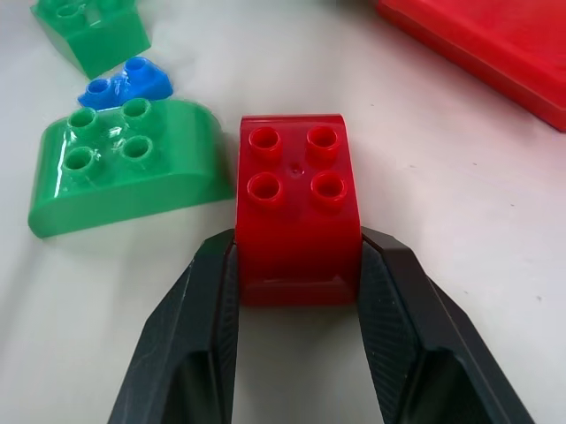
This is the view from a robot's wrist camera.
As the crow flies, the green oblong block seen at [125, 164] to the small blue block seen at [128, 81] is 0.047 metres.
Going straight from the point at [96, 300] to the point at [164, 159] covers 0.043 metres.
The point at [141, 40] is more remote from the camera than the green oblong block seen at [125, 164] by 0.051 metres.
